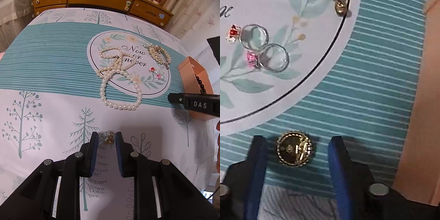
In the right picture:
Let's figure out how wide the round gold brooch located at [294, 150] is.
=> 0.8 inches.
